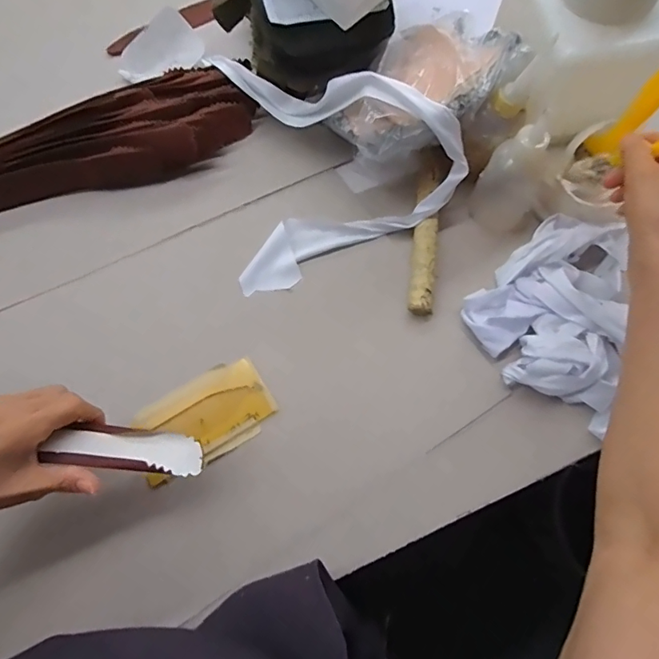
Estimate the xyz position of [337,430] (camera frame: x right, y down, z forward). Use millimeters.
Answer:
(8, 102, 461)

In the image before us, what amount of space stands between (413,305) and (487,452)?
164 mm

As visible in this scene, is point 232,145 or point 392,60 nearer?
point 392,60

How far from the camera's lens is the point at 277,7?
47.3 cm

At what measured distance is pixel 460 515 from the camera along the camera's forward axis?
42.7cm

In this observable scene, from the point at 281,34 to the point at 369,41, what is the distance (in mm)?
99

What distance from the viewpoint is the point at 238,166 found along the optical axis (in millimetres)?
566

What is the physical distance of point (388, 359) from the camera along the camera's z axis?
0.488 m

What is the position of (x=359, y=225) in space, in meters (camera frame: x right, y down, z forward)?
(0.035, -0.120, 0.534)

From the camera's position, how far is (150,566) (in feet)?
1.349

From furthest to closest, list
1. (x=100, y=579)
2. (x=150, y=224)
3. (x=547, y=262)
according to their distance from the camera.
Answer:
1. (x=150, y=224)
2. (x=547, y=262)
3. (x=100, y=579)

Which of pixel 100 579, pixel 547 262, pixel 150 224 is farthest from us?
pixel 150 224

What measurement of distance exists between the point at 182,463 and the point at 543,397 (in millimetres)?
356

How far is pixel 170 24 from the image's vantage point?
1.913ft

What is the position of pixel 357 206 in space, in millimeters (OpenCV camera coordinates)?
(33, -148, 554)

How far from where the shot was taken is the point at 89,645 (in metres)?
0.330

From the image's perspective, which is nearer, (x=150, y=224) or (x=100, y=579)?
(x=100, y=579)

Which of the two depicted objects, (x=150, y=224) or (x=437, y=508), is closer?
(x=437, y=508)

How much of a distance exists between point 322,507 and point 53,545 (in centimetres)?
25.0

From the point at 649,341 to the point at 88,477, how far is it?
43.8cm

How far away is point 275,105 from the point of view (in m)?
0.537

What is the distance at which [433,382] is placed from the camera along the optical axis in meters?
0.475

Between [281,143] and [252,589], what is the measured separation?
1.594 feet
